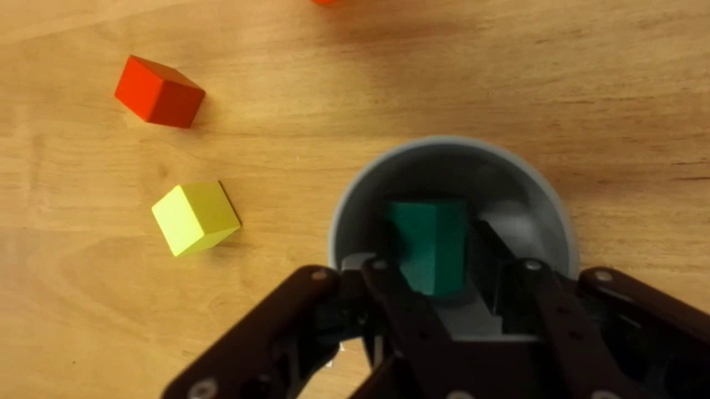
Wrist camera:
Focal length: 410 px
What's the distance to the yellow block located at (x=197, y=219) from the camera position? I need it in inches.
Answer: around 9.1 inches
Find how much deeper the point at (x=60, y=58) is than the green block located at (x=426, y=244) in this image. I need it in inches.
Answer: around 6.2 inches
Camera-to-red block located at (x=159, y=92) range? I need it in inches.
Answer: around 9.1 inches
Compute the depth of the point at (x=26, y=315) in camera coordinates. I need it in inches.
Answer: around 13.6 inches
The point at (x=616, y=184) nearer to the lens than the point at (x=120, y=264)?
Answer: yes
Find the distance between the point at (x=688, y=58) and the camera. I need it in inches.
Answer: around 6.5 inches
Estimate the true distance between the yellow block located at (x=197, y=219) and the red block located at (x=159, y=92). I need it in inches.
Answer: around 3.0 inches
